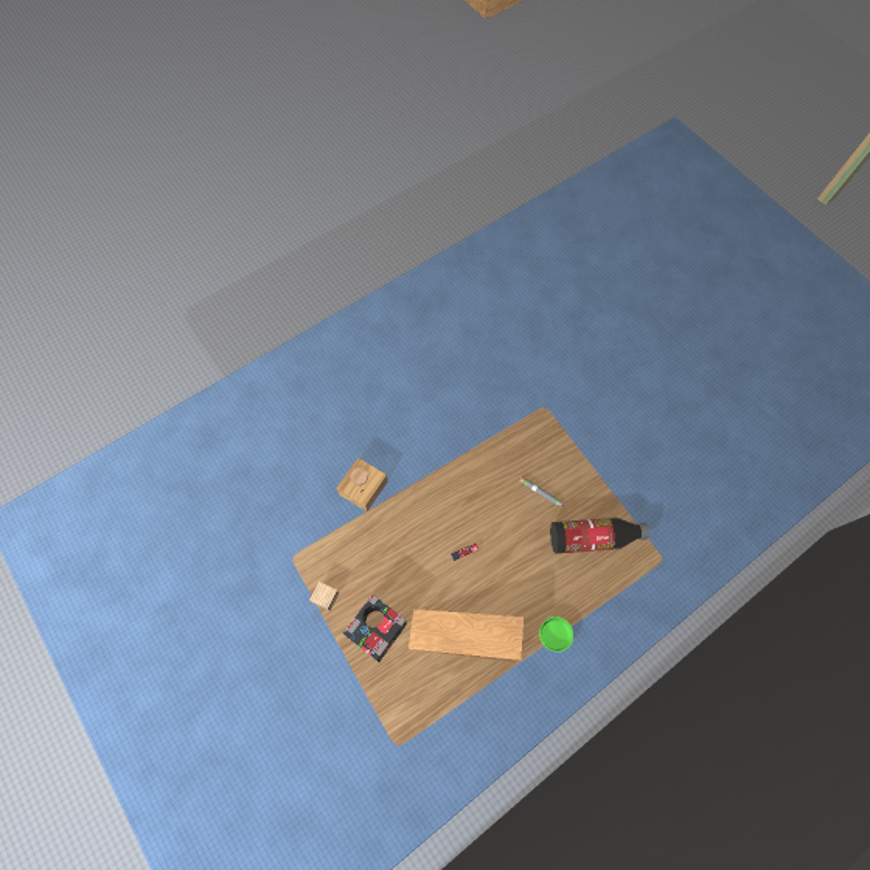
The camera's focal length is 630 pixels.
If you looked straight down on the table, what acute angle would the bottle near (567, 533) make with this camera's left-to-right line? 5 deg
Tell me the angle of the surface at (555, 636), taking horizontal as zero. 0 deg
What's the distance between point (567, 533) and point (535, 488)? 116 mm
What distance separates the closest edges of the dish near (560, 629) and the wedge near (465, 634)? 37 mm
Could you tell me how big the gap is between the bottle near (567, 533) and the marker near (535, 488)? 38 mm
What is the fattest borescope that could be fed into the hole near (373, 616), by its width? 35 mm
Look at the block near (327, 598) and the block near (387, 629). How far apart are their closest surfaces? 52 mm
